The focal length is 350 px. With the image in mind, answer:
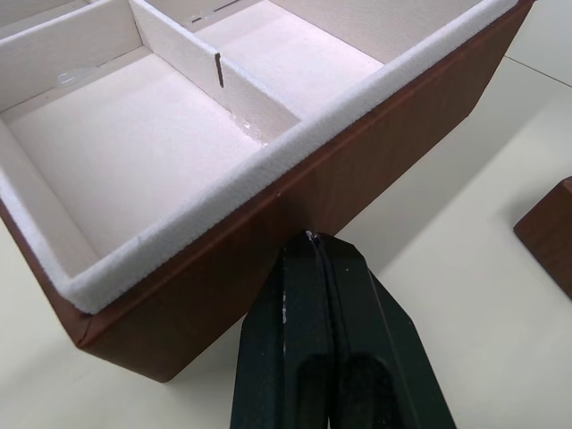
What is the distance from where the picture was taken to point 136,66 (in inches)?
6.69

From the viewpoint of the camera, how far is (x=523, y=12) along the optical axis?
11.3 centimetres

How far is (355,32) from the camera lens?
16.9 centimetres

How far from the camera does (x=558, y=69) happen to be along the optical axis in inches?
6.97

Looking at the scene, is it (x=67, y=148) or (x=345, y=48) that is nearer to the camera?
(x=67, y=148)

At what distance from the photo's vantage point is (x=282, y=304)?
0.214ft

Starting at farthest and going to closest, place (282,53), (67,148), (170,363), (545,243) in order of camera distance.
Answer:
1. (282,53)
2. (67,148)
3. (545,243)
4. (170,363)

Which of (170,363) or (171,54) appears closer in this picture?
(170,363)

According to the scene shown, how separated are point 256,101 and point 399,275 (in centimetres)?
8.1

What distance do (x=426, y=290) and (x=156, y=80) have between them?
0.149 meters

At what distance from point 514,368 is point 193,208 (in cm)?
10.4

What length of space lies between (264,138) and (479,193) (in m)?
0.088

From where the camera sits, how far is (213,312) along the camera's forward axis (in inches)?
3.47

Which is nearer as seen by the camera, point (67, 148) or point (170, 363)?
point (170, 363)

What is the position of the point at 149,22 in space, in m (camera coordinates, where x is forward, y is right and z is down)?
(0.159, -0.063, -0.089)

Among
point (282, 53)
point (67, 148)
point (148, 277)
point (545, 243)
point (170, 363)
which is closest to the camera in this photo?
point (148, 277)

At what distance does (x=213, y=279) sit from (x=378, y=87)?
0.190 ft

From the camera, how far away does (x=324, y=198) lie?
3.63 inches

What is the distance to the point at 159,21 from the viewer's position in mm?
152

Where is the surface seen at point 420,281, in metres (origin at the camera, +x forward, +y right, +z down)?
(0.117, 0.045, 0.022)

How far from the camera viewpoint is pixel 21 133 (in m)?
0.148

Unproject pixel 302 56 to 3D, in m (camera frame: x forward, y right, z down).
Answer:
(0.171, 0.008, -0.078)

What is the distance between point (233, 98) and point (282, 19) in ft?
0.258
